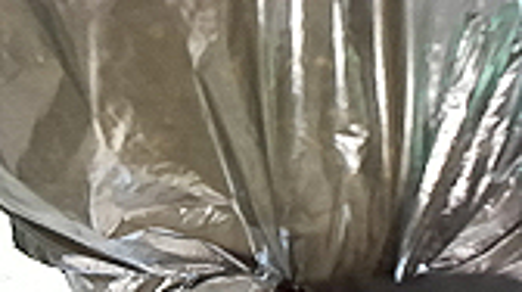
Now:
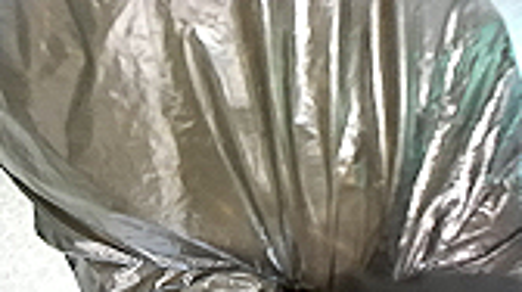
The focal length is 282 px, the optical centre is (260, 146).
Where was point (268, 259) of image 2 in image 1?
out of view
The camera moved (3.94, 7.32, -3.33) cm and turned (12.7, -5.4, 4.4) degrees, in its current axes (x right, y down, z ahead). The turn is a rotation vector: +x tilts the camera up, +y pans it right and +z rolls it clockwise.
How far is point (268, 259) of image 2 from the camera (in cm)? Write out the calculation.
In image 1: out of view, so can't triangulate
Estimated depth ≈ 13.1 cm
